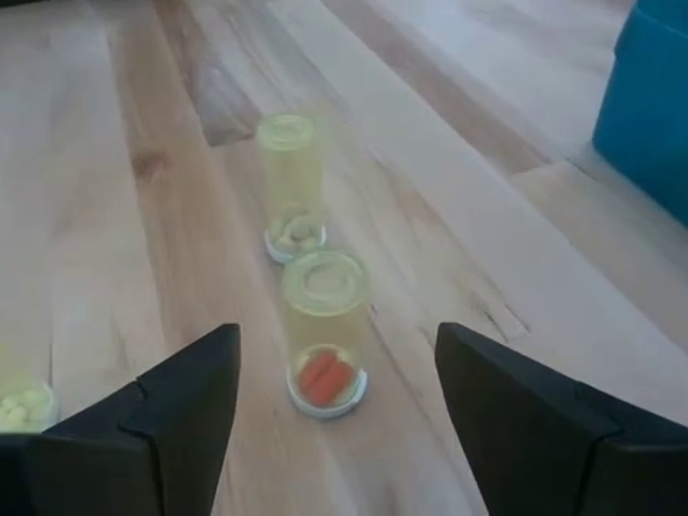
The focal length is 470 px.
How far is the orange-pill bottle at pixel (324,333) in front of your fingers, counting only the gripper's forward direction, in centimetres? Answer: About 1.5 cm.
